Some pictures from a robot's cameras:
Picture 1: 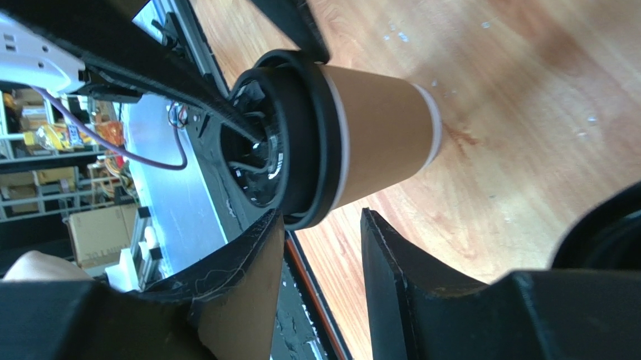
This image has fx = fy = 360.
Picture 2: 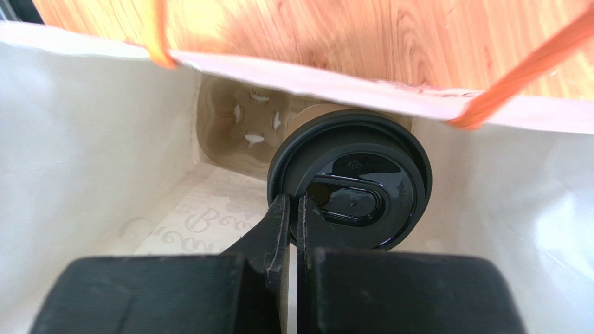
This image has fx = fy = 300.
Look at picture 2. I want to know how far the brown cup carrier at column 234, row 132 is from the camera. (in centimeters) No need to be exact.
37 cm
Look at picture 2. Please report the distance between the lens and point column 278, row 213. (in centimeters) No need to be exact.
11 cm
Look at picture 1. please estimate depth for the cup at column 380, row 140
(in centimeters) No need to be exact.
17 cm
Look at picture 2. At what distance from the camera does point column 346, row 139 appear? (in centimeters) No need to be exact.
14 cm
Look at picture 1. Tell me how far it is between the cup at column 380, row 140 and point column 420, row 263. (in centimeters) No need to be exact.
9 cm
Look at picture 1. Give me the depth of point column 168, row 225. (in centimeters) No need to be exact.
74 cm
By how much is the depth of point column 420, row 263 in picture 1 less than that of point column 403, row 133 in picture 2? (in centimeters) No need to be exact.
6 cm
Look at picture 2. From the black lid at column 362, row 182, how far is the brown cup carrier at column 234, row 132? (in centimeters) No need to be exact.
25 cm
